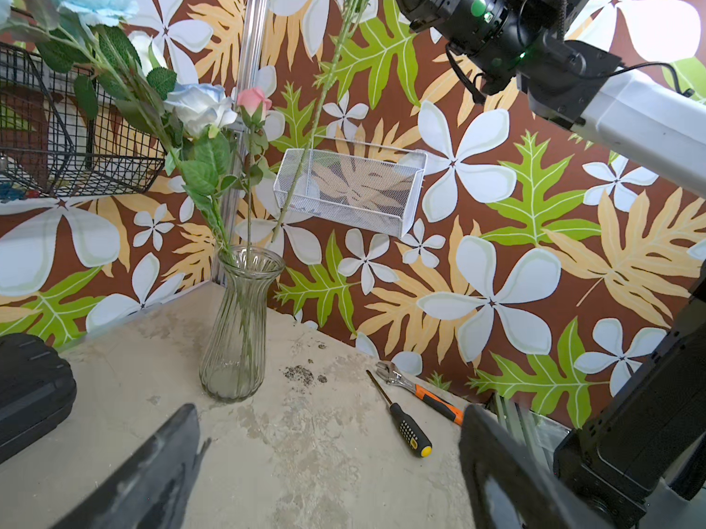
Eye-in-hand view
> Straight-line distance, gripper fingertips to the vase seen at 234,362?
42.0 cm
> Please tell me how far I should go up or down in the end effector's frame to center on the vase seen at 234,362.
down: 27.2 cm
